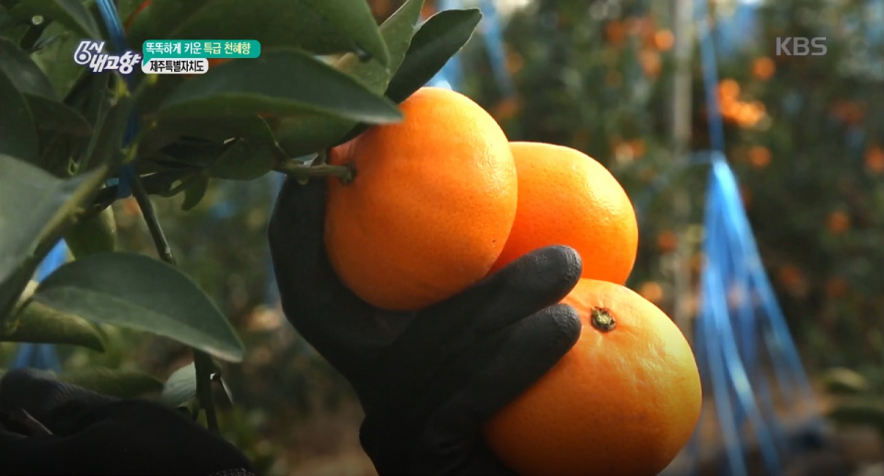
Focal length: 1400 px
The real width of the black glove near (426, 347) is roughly 115 mm.
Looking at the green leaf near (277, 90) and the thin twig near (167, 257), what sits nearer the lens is the green leaf.
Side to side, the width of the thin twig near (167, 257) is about 6 mm.
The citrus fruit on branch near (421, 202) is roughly 81 mm across.
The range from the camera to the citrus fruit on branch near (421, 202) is 567 mm.
